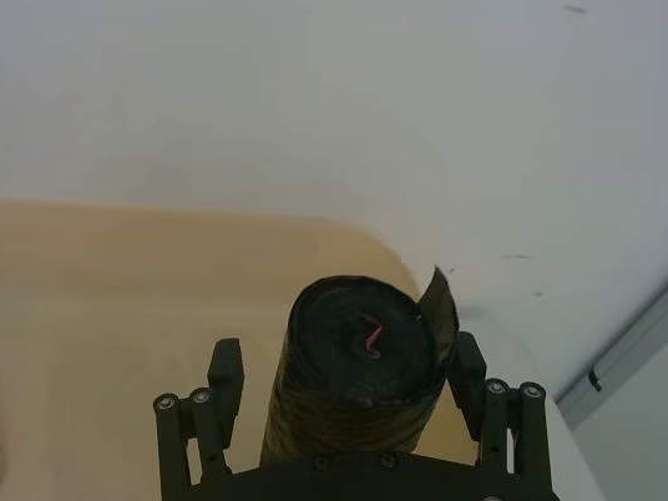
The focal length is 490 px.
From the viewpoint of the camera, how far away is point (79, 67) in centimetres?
22.4

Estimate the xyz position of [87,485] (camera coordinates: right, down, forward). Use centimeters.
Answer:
(-12.2, 11.7, 24.0)

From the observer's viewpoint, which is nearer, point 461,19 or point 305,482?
point 305,482

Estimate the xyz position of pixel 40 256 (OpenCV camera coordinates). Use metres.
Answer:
(-0.171, 0.003, 0.280)

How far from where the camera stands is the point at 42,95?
229 millimetres

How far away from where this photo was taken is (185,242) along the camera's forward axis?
0.285m

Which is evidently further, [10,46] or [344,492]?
[10,46]

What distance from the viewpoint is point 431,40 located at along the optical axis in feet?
0.780

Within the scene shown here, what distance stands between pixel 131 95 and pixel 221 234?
0.299ft

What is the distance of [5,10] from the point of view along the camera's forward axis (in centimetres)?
20.3

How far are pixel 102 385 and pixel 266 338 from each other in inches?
3.89

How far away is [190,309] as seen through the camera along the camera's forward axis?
31.5cm

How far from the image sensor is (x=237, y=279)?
12.27 inches

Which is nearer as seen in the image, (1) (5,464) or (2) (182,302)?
(1) (5,464)

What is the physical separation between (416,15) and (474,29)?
0.030 m

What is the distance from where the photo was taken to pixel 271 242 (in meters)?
0.296

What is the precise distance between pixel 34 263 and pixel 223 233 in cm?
11.3

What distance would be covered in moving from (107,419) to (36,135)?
0.507 ft

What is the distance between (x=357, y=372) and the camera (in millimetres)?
143

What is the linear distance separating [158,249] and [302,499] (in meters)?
0.211

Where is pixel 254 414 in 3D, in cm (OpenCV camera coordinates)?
(-4.6, 9.4, 28.1)

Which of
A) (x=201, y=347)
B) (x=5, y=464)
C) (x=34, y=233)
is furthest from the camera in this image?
(x=201, y=347)

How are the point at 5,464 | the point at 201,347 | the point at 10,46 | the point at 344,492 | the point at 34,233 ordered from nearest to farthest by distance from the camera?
the point at 344,492
the point at 10,46
the point at 5,464
the point at 34,233
the point at 201,347
